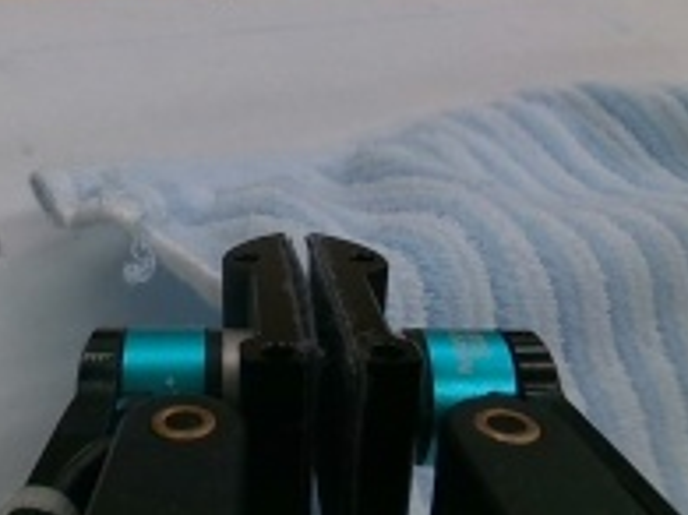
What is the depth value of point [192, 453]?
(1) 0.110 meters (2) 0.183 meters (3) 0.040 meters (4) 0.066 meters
(4)
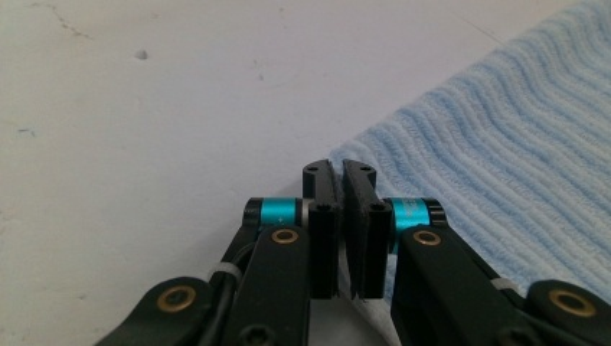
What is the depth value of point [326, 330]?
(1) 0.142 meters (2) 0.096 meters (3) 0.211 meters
(2)
